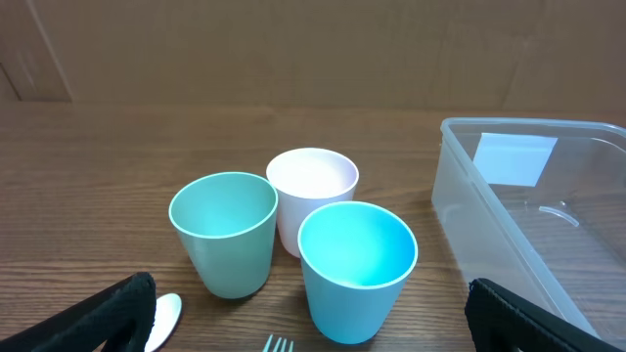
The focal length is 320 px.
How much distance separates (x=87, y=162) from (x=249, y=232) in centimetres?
33.9

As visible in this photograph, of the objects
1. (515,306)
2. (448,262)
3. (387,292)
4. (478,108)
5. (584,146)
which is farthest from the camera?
(478,108)

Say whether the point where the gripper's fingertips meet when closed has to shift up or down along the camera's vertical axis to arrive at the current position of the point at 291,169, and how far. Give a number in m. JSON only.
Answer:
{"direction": "up", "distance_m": 0.041}

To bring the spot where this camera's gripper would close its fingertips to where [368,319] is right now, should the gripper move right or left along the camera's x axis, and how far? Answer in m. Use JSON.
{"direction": "right", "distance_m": 0.036}

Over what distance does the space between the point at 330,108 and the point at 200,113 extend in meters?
0.234

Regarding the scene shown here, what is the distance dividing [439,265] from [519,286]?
0.094 meters

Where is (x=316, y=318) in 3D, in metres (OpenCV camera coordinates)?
(0.002, 0.103, 0.232)

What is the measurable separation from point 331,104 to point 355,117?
5.9 cm

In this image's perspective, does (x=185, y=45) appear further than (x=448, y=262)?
Yes

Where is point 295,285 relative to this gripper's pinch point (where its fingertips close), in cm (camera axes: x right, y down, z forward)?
(-1.5, 6.0, 17.9)

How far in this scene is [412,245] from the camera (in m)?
0.203

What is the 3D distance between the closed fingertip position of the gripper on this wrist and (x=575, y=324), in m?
0.147

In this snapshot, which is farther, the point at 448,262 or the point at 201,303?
the point at 448,262

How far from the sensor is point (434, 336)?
24.0 centimetres

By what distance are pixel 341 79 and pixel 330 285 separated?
44.7 centimetres

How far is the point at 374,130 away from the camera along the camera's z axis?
0.523 m

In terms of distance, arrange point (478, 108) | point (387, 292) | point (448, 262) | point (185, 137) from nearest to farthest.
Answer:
point (387, 292), point (448, 262), point (185, 137), point (478, 108)

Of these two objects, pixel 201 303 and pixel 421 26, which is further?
pixel 421 26

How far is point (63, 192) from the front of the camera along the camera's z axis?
36.9 centimetres

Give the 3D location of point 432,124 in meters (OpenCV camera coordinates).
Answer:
(0.205, -0.091, 0.546)

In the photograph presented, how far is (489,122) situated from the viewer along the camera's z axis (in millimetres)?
324

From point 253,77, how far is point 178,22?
143 millimetres

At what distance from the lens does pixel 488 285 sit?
3.40 inches

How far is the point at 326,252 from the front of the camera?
24.9cm

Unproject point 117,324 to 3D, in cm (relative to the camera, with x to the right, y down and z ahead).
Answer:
(-4.8, 3.6, 7.7)

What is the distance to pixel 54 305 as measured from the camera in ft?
0.826

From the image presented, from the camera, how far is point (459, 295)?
0.270m
